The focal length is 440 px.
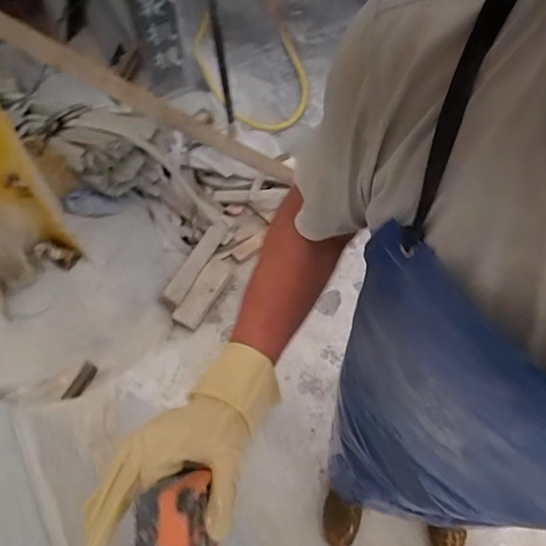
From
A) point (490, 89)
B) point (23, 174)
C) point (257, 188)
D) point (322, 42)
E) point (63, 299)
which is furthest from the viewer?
point (322, 42)

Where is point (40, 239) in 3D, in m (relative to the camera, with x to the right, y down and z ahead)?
(-0.709, -0.103, 1.343)

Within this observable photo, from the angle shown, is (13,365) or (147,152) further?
(147,152)

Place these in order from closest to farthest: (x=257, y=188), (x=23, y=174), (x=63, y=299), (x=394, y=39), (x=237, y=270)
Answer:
(x=394, y=39)
(x=23, y=174)
(x=63, y=299)
(x=237, y=270)
(x=257, y=188)

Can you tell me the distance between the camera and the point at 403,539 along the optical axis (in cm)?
112.2

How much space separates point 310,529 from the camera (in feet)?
3.832

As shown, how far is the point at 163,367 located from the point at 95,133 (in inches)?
33.46

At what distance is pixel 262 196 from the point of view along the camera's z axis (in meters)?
1.818

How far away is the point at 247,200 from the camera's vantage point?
1801mm

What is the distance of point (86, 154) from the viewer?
1.425m

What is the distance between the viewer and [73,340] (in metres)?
1.411

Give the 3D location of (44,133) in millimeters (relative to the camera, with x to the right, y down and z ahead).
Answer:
(-774, -473, 1489)

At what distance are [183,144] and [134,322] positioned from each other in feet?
2.556

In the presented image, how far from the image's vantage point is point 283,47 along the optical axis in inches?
97.53

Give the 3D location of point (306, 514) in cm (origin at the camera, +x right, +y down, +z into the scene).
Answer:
(8.9, 65.1, 118.9)

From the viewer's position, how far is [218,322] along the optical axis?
156.0cm

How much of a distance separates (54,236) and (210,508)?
4.091ft

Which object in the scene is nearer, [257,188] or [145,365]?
[145,365]

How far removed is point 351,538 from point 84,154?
1366 mm

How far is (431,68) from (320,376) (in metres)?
1.239

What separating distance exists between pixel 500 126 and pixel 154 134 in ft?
5.035

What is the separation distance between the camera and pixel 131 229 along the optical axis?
161.6cm

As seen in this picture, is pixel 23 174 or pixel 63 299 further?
pixel 63 299
